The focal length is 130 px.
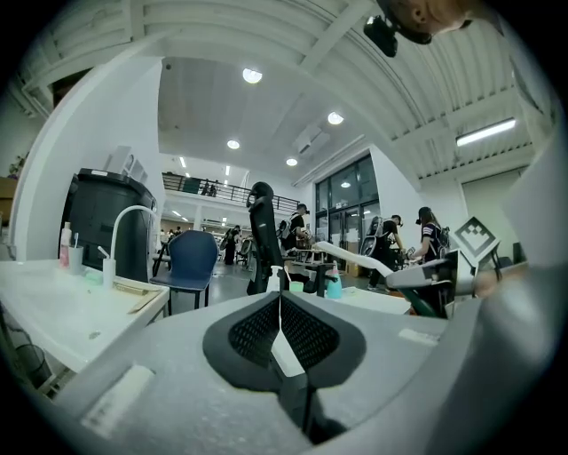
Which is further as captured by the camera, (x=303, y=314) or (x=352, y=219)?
(x=352, y=219)

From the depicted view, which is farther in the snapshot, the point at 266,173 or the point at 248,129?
the point at 266,173

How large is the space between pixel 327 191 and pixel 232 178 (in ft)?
14.800

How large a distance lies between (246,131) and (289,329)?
5.729 metres

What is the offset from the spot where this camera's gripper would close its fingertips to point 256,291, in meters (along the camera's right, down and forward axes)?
(-0.166, 0.352, 0.655)

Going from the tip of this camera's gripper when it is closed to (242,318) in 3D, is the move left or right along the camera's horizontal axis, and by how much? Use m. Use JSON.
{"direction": "left", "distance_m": 0.030}

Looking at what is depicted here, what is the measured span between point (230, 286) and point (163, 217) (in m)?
4.789

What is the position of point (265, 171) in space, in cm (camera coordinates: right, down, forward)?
(-81.4, -279.6, 652.3)

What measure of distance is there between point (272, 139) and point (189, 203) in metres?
4.142

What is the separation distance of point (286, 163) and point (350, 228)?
13.406 ft

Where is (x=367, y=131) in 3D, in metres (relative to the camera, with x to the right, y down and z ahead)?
(1.198, -1.309, 1.453)

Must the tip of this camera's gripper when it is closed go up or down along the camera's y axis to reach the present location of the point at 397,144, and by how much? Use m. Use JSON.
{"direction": "up", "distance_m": 1.450}

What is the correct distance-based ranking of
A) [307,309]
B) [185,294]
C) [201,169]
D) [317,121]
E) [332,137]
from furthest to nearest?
[201,169] → [332,137] → [317,121] → [185,294] → [307,309]

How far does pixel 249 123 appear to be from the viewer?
3987 millimetres

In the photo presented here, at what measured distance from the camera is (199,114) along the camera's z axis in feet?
11.029

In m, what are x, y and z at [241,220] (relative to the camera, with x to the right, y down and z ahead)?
(-1.761, -0.223, 5.769)

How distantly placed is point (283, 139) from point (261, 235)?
202.85 inches

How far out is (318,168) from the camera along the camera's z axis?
18.606 ft

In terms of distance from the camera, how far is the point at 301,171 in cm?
646.3

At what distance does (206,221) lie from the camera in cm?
509.9

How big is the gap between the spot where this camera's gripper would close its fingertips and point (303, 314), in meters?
0.035

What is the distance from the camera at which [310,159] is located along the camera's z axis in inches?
221.53

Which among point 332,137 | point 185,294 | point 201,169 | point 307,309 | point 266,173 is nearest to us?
point 307,309

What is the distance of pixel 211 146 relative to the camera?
4792 mm

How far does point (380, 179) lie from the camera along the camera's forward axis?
11.552 feet

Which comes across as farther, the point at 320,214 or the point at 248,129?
the point at 320,214

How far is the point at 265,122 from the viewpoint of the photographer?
3977mm
